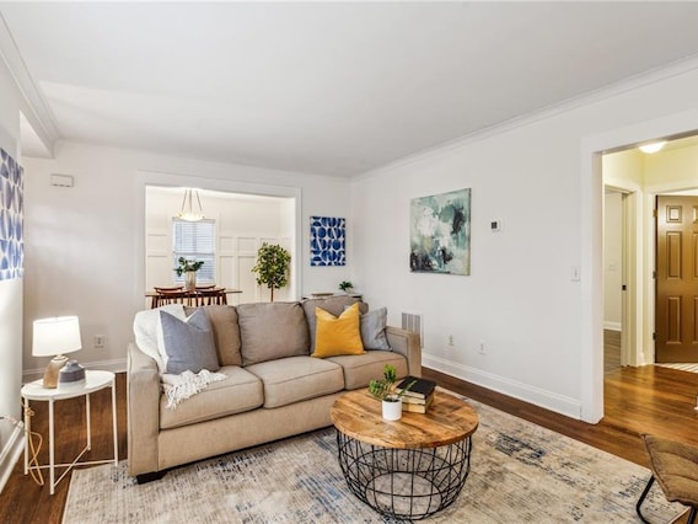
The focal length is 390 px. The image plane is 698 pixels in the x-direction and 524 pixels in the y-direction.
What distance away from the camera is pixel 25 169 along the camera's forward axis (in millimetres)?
4070

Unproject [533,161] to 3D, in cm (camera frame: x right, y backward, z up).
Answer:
(165, -348, 89)

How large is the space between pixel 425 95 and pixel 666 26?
1473mm

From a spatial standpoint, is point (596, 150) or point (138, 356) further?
point (596, 150)

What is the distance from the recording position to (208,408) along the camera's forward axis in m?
2.37

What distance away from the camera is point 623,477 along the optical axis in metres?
2.25

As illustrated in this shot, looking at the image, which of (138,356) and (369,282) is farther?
(369,282)

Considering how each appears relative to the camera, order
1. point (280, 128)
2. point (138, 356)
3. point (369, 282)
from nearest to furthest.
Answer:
point (138, 356) → point (280, 128) → point (369, 282)

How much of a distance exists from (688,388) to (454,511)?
3368mm

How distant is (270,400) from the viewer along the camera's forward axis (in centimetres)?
259

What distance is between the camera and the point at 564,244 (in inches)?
127

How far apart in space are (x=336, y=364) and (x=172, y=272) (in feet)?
17.3

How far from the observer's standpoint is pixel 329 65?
8.48 feet

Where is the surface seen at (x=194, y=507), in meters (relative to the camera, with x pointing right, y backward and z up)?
(-0.79, -2.03, -1.26)

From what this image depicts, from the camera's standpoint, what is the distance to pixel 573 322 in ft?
10.4

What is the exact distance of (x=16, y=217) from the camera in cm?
262

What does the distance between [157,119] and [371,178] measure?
2.92 meters

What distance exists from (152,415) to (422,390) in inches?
60.1

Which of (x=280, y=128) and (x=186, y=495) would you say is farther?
(x=280, y=128)

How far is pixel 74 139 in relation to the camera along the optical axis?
4.18 m

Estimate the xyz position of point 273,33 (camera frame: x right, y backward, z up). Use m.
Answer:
(-0.43, -2.23, 1.29)

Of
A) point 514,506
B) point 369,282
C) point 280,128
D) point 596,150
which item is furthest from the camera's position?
point 369,282

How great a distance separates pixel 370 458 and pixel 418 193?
3.15 metres
